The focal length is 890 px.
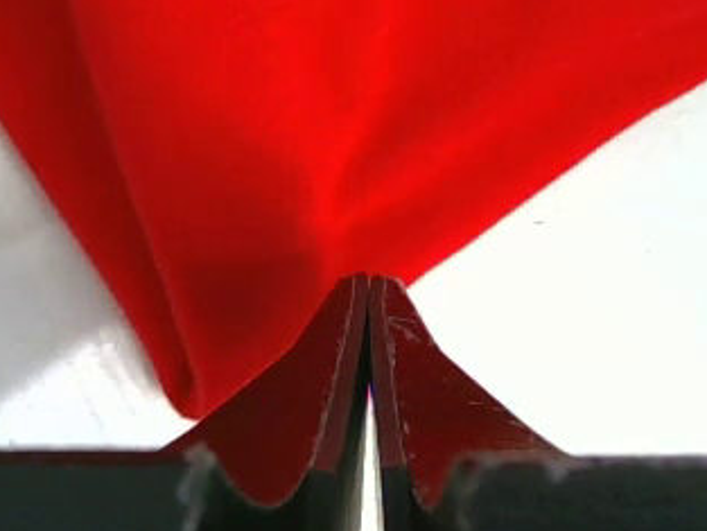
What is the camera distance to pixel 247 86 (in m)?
0.139

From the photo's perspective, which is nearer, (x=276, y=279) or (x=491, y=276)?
(x=276, y=279)

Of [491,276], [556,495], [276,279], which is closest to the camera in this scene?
[556,495]

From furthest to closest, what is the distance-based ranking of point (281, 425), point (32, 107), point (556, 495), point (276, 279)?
point (276, 279) → point (32, 107) → point (281, 425) → point (556, 495)

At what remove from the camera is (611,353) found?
25.1 cm

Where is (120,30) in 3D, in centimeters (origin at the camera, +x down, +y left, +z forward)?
(-3.5, 3.4, 12.9)

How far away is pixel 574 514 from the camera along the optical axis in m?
0.033

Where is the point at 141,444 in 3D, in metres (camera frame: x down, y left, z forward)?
(0.033, 0.040, 0.169)

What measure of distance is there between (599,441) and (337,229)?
5.40 inches

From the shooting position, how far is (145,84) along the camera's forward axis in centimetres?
13.3

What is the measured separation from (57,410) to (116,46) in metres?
0.066

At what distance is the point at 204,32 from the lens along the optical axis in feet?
0.438

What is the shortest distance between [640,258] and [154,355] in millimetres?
146

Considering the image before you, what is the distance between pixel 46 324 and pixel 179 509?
0.127 meters

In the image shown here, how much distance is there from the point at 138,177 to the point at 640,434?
0.190 meters

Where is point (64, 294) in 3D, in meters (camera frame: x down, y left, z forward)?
(0.005, 0.049, 0.152)

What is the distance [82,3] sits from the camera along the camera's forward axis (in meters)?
0.127

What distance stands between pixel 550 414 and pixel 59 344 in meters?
0.138

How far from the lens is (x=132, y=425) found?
0.167 metres

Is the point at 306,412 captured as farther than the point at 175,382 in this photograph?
No

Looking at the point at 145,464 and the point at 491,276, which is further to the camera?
the point at 491,276

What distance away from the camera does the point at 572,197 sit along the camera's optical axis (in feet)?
0.730

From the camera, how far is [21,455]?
0.036 m
